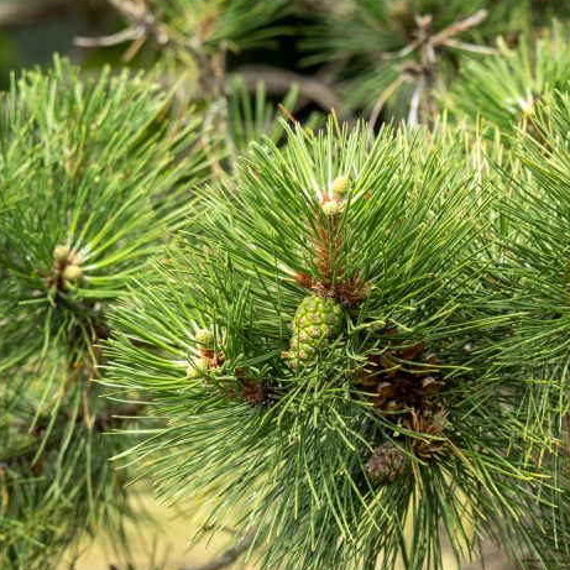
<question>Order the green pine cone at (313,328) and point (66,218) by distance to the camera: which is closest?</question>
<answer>the green pine cone at (313,328)</answer>
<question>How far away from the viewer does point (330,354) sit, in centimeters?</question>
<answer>83.5 centimeters</answer>
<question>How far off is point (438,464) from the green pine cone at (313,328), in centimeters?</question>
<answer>12.2 centimeters</answer>
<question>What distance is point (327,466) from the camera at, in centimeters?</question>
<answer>88.0 centimeters</answer>
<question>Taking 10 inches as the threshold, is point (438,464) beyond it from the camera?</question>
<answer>yes</answer>
